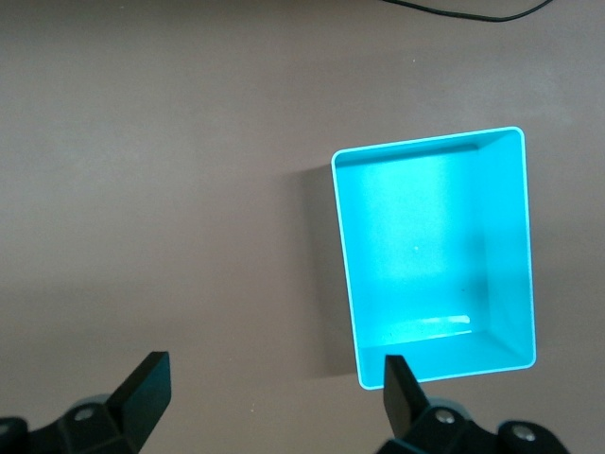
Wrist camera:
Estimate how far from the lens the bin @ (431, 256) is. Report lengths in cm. roughly 58.0 centimeters
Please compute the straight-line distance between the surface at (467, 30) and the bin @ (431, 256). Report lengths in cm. roughly 34.5 centimeters
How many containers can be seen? Just one
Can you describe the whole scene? An open, bright blue container sits right of centre on a smooth grey-brown surface, casting a shadow to its left. Two black gripper fingers reach in from the bottom edge, and a thin black cord curves across the top right. The rest of the surface is mostly bare.
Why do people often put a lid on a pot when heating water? The lid keeps heat in, so the water boils sooner.
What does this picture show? It shows an empty bright blue rectangular container on a plain grey-brown surface, with black gripper parts at the bottom edge.
